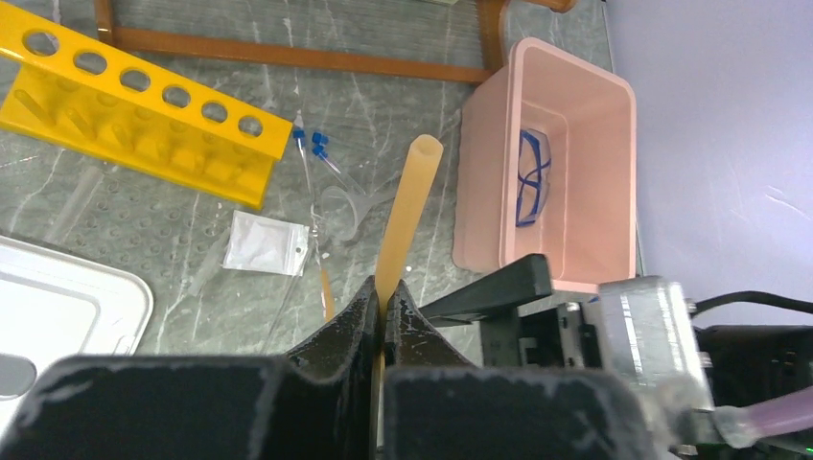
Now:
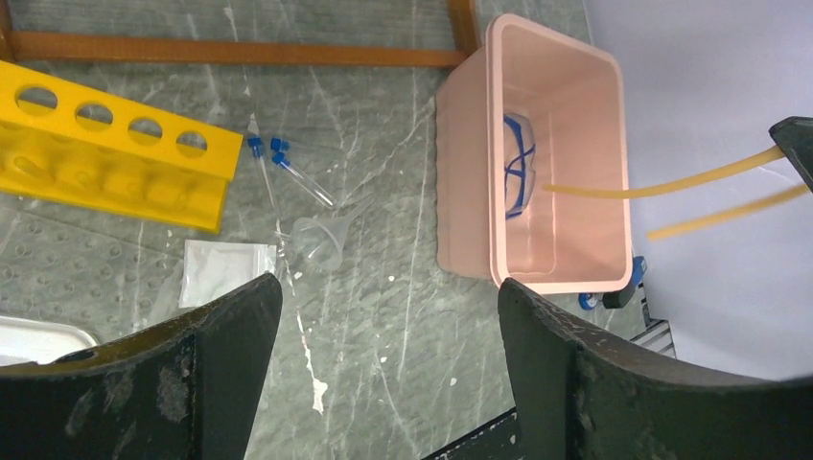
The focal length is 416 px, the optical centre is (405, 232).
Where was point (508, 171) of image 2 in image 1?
[525, 181]
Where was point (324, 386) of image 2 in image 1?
hidden
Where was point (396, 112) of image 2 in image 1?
[425, 120]
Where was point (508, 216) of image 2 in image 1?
[521, 222]
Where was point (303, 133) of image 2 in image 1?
[341, 131]
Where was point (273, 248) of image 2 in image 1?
[307, 229]
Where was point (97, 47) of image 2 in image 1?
[179, 43]
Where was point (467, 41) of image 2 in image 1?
[494, 62]
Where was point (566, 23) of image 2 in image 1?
[589, 52]
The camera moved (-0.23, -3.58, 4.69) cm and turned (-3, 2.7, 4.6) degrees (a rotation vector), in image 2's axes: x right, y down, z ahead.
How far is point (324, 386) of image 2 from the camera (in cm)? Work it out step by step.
Same point in image 1: hidden, so can't triangulate
Depth ≈ 44.8 cm
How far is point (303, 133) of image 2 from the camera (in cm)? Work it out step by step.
Same point in image 1: (341, 131)
Lens distortion: small
With the camera's turn undone = (341, 131) rotated by (3, -2.7, -4.6) degrees = (311, 113)
Parallax in y = 113 - 133 = -20 px
Pixels from centre = 113 - 232 = -119 px
Depth = (focal length · move down - pixels from centre · move ahead) / parallax = (416 · (-3.58) - (-119) · 4.69) / (-20) = (-1489.28 - (-558.11)) / (-20) = -931.17 / (-20) = 46.6 cm
